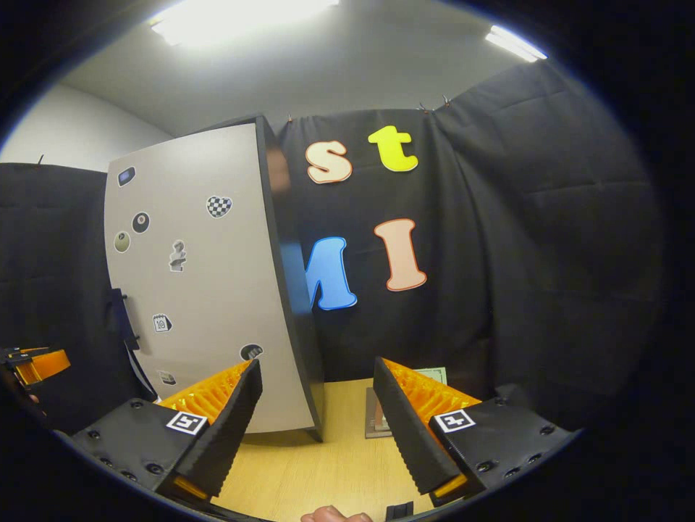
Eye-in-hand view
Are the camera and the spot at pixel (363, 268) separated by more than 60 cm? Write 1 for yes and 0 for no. 1
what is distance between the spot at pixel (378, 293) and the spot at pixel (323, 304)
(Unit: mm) 226
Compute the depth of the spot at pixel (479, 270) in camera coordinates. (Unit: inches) 32.1
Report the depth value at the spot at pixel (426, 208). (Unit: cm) 95.0
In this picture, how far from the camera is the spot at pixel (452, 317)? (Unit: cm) 90.3
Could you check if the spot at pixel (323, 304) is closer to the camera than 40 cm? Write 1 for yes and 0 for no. 0
